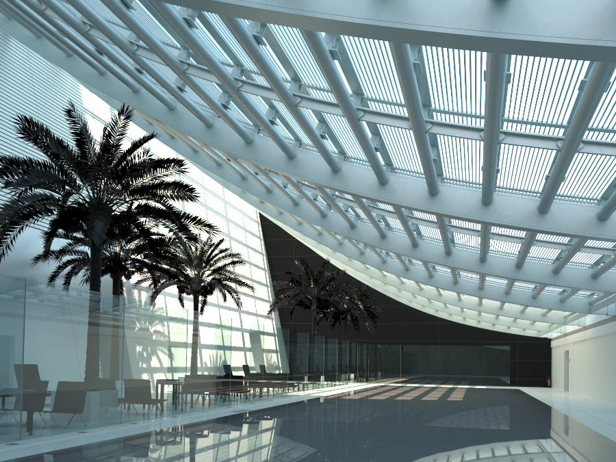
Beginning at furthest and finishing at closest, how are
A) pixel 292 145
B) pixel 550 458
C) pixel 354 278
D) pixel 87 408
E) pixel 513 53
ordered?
pixel 354 278 > pixel 292 145 > pixel 87 408 > pixel 550 458 > pixel 513 53

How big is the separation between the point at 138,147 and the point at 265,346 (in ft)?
28.6

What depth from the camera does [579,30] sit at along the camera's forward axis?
4850 mm

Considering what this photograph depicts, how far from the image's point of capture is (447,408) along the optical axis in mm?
18484

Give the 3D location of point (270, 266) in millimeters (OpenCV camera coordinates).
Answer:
(-2785, 2668, 44803)

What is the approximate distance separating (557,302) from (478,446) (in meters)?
13.2

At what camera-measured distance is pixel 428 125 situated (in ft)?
27.5

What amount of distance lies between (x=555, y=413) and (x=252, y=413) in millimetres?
9044

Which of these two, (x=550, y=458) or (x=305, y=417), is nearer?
(x=550, y=458)

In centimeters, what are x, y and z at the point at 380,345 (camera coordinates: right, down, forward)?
(493, 777, 4002)

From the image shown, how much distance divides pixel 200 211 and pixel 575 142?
29073mm

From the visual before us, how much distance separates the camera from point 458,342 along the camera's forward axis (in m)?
39.9

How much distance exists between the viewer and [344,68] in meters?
8.08

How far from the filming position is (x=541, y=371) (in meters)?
38.1

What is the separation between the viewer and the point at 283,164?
12.1 meters

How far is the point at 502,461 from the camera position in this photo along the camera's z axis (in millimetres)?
8209

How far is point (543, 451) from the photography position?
9.30m

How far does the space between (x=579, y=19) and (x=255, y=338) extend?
16054mm

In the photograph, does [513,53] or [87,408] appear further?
[87,408]

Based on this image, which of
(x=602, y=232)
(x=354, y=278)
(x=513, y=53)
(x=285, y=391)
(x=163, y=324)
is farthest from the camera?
(x=354, y=278)

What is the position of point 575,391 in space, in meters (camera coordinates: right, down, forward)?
(13.35, 7.89, 28.74)

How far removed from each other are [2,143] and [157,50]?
13.8 metres

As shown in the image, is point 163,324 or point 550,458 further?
point 163,324
